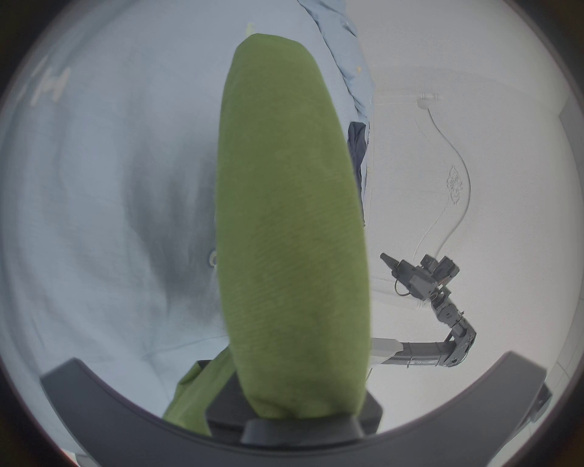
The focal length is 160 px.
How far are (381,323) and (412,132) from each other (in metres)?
1.215

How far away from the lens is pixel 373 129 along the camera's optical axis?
2.925 feet

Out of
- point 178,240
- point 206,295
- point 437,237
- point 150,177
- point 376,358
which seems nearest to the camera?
point 150,177

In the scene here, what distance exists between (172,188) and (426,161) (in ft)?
3.777

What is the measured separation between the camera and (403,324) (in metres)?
0.710

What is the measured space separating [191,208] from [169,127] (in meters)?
0.068

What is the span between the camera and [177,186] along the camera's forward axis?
105 millimetres

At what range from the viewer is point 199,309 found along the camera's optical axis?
0.133m

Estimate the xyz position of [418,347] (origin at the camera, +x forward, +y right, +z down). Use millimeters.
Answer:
(324, 378, 342)

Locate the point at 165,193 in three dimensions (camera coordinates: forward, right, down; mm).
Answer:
(97, -96, -30)

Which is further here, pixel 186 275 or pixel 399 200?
pixel 399 200

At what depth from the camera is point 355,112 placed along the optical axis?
22.40 inches

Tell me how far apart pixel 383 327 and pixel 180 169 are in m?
1.102

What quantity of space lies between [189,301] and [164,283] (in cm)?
3.1

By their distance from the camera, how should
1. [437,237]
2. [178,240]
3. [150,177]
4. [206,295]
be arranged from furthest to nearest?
[437,237] → [206,295] → [178,240] → [150,177]

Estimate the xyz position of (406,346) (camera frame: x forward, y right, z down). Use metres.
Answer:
(0.343, 0.345, 0.341)

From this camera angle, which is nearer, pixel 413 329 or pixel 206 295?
pixel 206 295

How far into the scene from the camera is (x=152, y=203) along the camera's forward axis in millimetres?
90

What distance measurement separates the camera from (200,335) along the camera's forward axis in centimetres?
13.4

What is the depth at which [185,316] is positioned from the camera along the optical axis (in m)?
0.120

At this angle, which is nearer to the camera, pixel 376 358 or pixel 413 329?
pixel 376 358

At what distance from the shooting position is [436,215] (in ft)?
2.218

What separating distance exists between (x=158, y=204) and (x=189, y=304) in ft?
0.306
